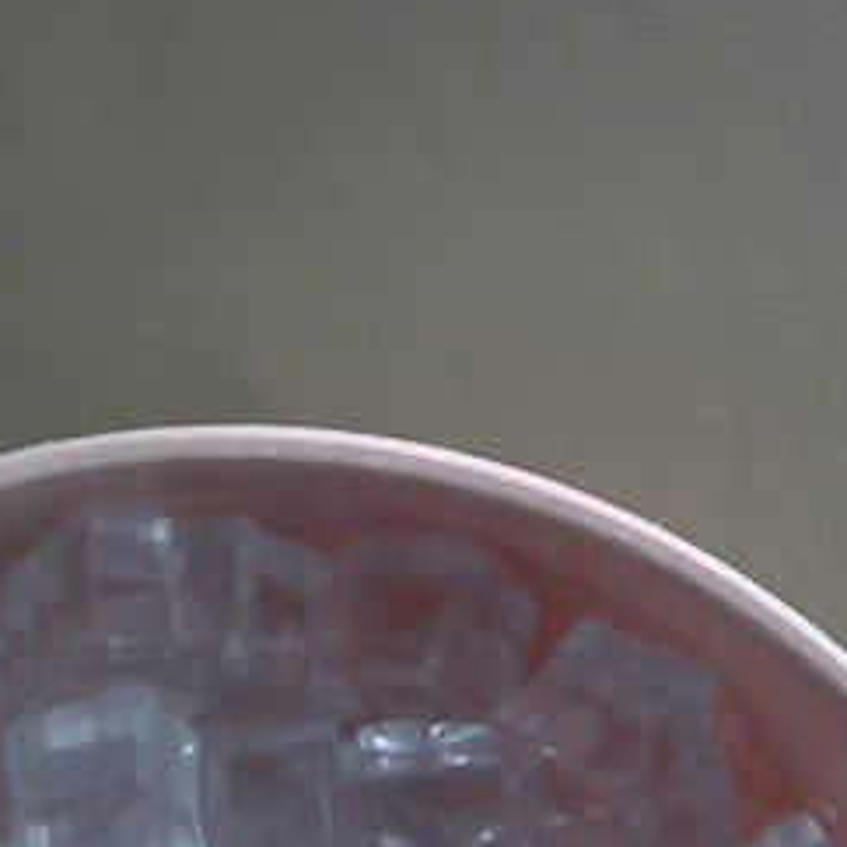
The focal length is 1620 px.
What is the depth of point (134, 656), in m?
0.217
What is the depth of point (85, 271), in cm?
27.6
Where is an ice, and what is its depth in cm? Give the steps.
Position in the image: (421, 617)
Edges: (313, 630), (533, 630)
Size in the image = 533 − 313 = 220 px
Actual size ≈ 3.0 cm
Distance = focal length × actual size / size in the image = 1620 × 3.0 / 220 = 22.1 cm
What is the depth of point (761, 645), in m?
0.181
